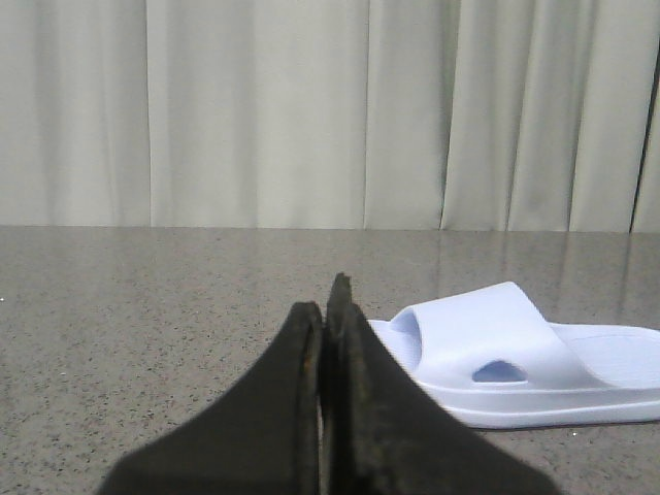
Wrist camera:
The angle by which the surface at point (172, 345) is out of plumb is 90°.
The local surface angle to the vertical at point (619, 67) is 4°.
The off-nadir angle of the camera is 74°.
